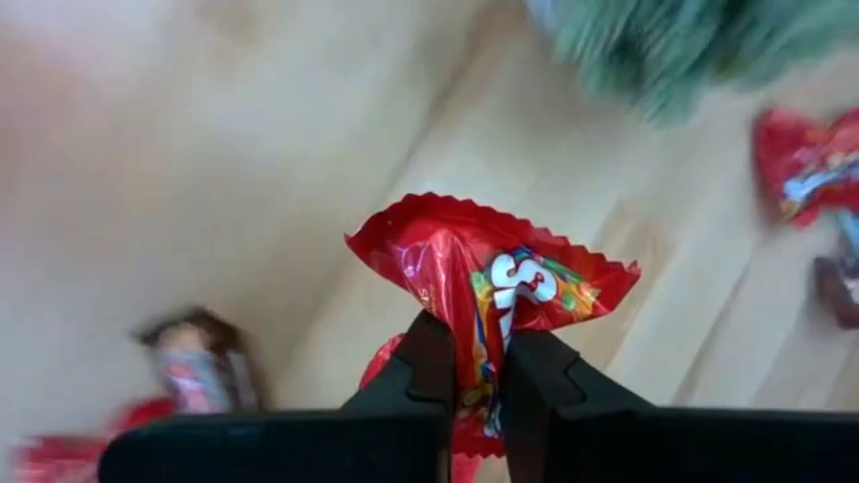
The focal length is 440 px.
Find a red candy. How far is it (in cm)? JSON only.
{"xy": [807, 152], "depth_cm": 22.6}
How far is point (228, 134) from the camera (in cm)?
18.4
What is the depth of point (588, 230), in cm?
21.9
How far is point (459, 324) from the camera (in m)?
0.088
